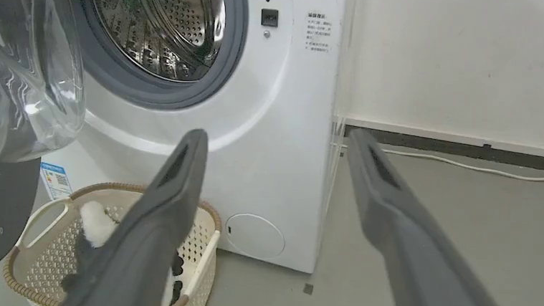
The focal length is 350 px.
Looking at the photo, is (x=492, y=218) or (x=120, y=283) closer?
(x=120, y=283)

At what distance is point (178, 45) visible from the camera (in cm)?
83.9

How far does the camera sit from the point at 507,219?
0.827 m

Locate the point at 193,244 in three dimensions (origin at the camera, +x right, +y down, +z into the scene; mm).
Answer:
(-143, 164, 647)

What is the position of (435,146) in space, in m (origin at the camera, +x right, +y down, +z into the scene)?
(0.470, -0.020, 1.018)

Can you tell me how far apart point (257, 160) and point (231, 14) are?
0.221 meters

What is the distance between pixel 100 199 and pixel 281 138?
0.383 meters

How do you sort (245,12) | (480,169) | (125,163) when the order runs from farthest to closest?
(480,169), (125,163), (245,12)

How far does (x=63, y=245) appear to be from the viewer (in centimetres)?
62.7

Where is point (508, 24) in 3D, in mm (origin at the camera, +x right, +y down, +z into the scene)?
(561, -304, 802)

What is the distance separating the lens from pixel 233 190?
60.2cm

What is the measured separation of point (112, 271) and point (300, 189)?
499mm

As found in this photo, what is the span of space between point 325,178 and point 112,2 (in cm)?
50.4

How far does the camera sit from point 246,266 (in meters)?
0.714

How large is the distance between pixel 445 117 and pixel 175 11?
30.21 inches

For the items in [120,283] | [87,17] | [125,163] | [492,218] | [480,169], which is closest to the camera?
[120,283]

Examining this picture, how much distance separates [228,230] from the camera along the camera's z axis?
661mm

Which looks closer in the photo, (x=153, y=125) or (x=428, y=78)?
(x=153, y=125)

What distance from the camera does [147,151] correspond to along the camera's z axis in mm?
614

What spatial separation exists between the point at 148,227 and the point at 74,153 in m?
0.699

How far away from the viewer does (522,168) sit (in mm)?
968

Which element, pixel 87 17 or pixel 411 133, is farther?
pixel 411 133
